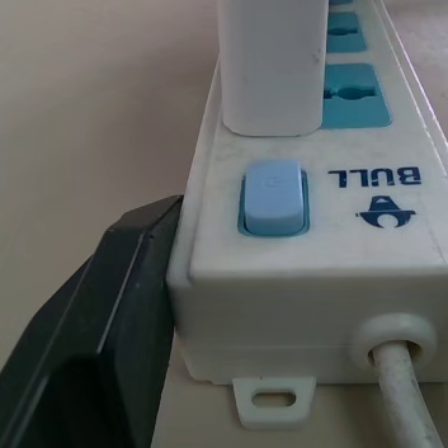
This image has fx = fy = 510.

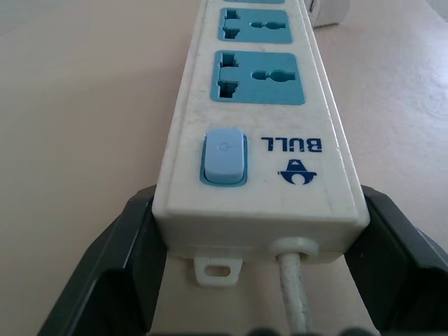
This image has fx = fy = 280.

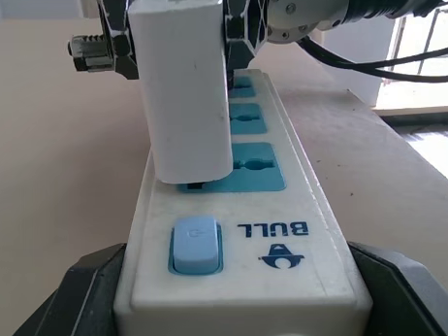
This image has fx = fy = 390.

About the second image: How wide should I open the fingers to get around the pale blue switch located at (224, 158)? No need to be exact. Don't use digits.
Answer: one centimetre
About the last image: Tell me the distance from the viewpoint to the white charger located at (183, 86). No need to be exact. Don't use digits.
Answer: nine centimetres
